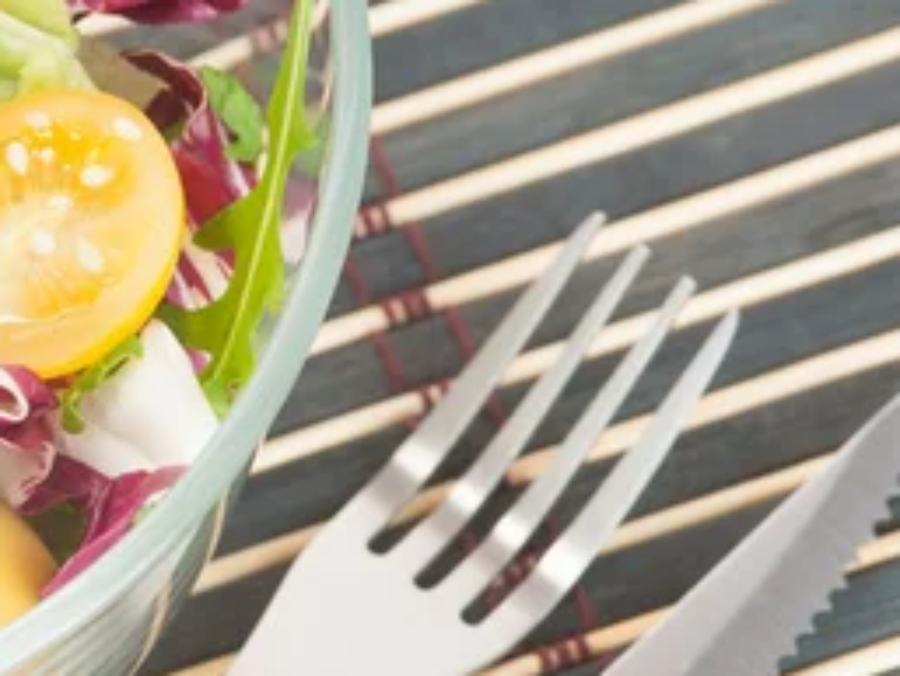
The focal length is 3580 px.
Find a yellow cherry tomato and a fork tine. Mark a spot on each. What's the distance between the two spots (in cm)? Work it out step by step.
Yellow cherry tomato: pixel (43, 232), depth ~ 34.8 cm
Fork tine: pixel (579, 457), depth ~ 40.4 cm
Gap in the image plane ~ 6.5 cm
Depth gap = 40.4 - 34.8 = 5.6 cm
Straight-line distance = sqrt(gap in the image plane**2 + depth gap**2) = sqrt(6.5**2 + 5.6**2) = 8.6 cm
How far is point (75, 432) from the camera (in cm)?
35.4
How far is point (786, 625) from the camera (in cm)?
39.8
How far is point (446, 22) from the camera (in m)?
0.43
